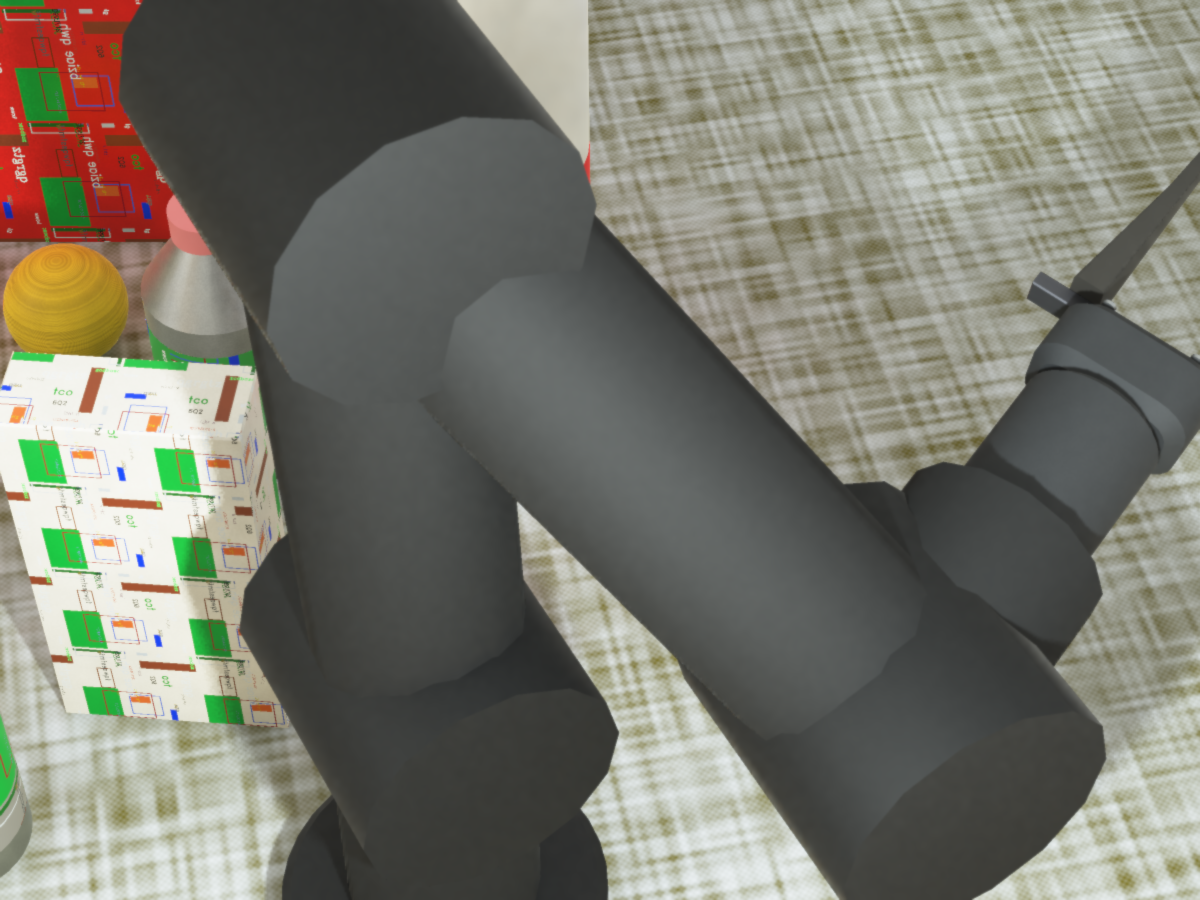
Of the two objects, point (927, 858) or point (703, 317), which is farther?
point (703, 317)

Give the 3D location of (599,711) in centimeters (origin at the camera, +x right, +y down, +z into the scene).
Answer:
(0.0, 8.6, 84.0)

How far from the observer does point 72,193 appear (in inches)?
48.15

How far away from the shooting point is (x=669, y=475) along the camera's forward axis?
27.86 inches

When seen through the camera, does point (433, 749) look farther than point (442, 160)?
Yes

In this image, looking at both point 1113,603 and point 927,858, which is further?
point 1113,603

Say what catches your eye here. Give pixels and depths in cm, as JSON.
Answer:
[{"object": "box", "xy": [143, 529], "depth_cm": 96.4}]

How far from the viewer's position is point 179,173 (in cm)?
67.4

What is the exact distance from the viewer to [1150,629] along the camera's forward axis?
3.563 feet

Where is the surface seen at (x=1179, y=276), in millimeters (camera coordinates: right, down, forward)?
(278, -83, 1228)

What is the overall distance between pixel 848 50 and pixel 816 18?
0.031m

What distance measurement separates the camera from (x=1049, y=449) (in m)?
0.813

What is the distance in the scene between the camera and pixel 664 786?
1034 mm

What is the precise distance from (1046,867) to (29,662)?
0.429 metres

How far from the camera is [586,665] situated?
3.526 feet

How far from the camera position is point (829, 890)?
3.284ft

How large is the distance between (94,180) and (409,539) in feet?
1.700

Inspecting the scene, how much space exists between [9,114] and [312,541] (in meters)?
0.490
